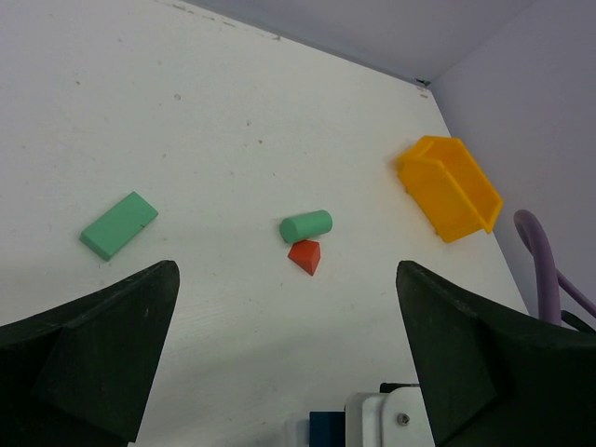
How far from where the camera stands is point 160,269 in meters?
0.13

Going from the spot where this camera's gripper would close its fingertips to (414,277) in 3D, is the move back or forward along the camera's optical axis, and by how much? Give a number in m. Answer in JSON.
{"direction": "back", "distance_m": 0.022}

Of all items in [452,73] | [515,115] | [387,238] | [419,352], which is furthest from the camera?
[452,73]

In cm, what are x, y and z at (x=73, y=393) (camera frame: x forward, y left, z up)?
(8.4, 5.4, -3.9)

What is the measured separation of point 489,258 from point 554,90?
361 mm

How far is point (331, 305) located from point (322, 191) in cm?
15.8

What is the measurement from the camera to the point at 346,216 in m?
0.51

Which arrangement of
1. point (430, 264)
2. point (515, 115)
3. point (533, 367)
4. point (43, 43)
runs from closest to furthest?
point (533, 367), point (43, 43), point (430, 264), point (515, 115)

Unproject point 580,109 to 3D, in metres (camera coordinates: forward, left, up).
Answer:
(0.684, -0.528, 0.223)

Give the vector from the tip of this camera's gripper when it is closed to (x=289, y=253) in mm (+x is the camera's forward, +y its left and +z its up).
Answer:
(272, 9, -7)

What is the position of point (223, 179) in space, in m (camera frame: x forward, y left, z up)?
(0.406, 0.089, 0.053)

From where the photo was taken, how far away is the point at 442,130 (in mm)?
824

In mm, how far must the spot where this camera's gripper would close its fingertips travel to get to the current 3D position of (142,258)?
216

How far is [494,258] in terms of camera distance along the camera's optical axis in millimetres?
725

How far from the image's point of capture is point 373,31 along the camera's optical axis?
71.2cm

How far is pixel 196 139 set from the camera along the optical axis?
1.326 ft

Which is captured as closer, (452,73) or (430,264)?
(430,264)

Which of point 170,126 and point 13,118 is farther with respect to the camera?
point 170,126

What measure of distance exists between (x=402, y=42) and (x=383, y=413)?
773 millimetres

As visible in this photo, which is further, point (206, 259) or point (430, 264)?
point (430, 264)

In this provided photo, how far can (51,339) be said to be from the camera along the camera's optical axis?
7.7 cm

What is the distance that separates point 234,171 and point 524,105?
0.68 metres

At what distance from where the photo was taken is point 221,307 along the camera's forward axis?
34.4 centimetres

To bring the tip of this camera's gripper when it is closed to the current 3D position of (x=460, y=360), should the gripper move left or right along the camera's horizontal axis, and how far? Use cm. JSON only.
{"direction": "right", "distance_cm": 4.7}

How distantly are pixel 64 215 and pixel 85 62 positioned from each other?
171 mm

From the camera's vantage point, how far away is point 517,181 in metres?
0.77

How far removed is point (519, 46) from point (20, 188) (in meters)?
0.91
